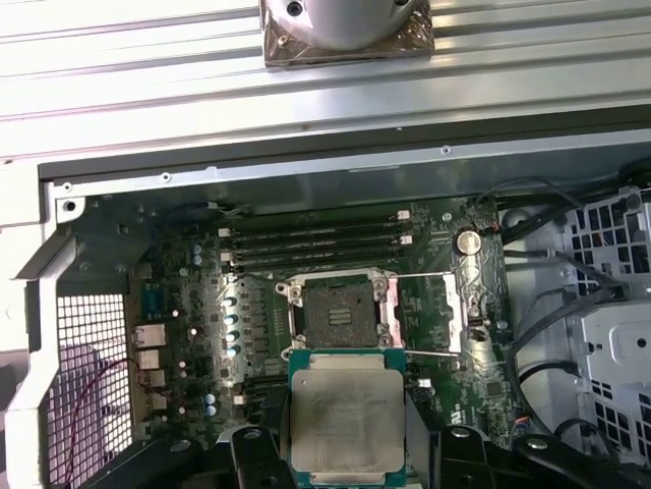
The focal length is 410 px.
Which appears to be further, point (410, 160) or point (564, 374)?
point (564, 374)

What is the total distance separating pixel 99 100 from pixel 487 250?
0.381 meters

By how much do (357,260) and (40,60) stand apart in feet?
1.168

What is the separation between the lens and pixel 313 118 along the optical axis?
0.376 meters

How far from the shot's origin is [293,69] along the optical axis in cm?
38.0

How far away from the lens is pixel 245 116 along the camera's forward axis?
377 mm

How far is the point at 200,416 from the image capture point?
1.093 feet

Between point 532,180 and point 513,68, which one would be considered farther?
point 513,68

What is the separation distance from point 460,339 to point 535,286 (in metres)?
0.087

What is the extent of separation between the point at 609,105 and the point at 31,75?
539 millimetres

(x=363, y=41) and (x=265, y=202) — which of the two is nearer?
(x=265, y=202)

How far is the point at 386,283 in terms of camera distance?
0.334 meters

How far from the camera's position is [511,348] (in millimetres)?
321

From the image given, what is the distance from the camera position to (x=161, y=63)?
15.06 inches

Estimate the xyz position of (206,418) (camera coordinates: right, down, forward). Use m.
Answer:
(-0.096, 0.140, 0.333)

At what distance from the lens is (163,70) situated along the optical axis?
0.382 m

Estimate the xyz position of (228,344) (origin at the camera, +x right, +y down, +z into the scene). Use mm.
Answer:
(-79, 80, 337)

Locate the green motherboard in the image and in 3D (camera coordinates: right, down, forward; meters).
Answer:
[184, 307], at (-0.117, 0.049, 0.341)
